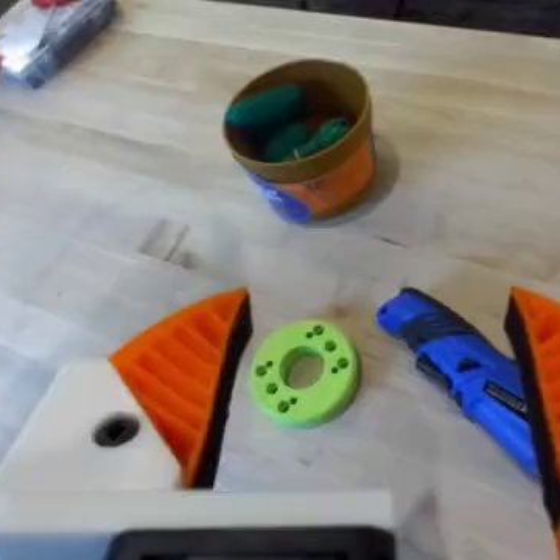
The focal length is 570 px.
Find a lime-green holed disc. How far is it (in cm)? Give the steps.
Location: (299, 406)
Opposite edges: (249, 373), (358, 373)
Apparent size = 358 − 249 = 109 px
Physical size ≈ 9.0 cm
Distance = focal length × physical size ÷ apparent size = 570 × 9.0 ÷ 109 = 47.1 cm
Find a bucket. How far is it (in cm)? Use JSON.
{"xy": [313, 187], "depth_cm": 50.7}
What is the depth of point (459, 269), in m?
0.52
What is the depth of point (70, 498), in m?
0.11
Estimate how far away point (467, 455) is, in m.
0.43
